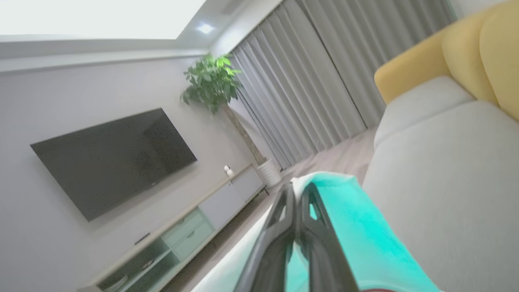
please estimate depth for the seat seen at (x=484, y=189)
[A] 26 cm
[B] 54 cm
[B] 54 cm
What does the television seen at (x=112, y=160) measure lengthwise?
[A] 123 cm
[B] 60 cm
[A] 123 cm
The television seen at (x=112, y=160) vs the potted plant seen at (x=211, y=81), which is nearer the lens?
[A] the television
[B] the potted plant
[A] the television
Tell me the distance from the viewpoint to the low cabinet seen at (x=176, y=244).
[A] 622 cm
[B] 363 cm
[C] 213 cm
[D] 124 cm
[C] 213 cm
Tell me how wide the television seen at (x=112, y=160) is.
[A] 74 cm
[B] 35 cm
[A] 74 cm
